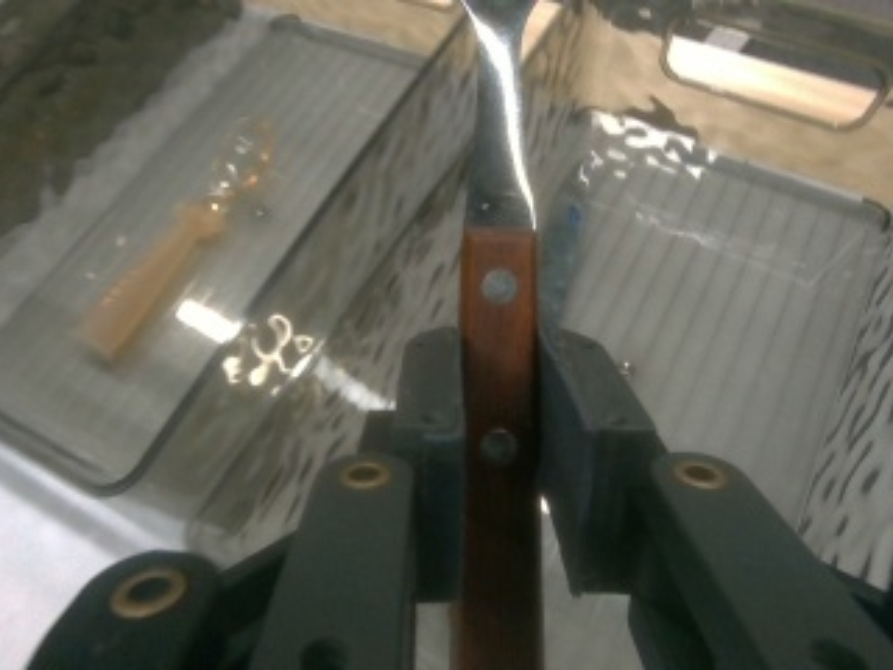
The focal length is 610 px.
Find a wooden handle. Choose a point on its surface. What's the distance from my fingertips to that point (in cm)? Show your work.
Where the fingertips would meet: at (492, 381), depth: about 11.2 cm
Wooden handle: at (115, 319), depth: about 25.6 cm
Forward = object depth - fingertip depth = 25.6 - 11.2 = 14.4 cm
Right of the fingertips: about -14.8 cm
Down from the fingertips: about -1.6 cm
Straight-line distance = sqrt(forward^2 + right^2 + down^2) = sqrt(14.4^2 + (-14.8)^2 + (-1.6)^2) = 20.7 cm
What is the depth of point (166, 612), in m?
0.05
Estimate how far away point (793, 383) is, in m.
0.23
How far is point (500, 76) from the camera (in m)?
0.09
